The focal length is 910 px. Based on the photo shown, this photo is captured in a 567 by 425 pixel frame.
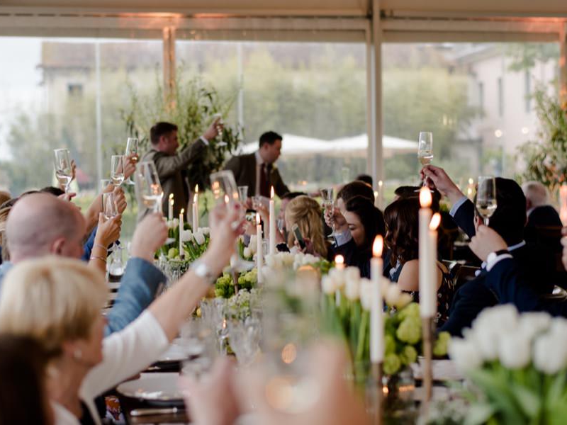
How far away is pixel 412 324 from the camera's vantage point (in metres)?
2.25

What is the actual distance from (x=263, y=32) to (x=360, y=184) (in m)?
4.78

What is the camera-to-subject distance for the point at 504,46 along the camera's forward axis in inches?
407

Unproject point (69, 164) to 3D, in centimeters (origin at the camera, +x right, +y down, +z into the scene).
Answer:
(-104, -23, 446)

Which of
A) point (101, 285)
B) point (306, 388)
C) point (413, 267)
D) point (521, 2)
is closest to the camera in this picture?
point (306, 388)

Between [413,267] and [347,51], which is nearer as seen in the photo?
[413,267]

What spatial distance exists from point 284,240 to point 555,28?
5.96 meters

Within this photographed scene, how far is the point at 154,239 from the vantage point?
256 cm

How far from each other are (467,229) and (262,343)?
60.4 inches

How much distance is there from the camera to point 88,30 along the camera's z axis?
378 inches

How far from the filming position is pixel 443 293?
4.18 metres

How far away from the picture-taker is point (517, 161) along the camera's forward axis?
34.1 feet

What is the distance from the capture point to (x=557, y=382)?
1.57 meters

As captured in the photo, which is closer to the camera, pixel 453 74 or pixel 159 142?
pixel 159 142

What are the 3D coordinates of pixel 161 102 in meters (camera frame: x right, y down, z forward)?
(-1.27, -1.14, 9.47)

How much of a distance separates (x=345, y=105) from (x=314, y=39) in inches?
32.6

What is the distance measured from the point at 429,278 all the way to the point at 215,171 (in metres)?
7.16

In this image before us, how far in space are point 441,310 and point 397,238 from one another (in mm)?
400

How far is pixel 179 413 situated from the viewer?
2.42m

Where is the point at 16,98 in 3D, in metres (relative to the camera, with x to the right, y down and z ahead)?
(-2.85, -1.22, 9.78)

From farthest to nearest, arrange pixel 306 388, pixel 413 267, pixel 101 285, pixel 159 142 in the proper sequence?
pixel 159 142 → pixel 413 267 → pixel 101 285 → pixel 306 388

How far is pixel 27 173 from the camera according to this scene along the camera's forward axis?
9761mm

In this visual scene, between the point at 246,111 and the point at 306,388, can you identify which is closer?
the point at 306,388
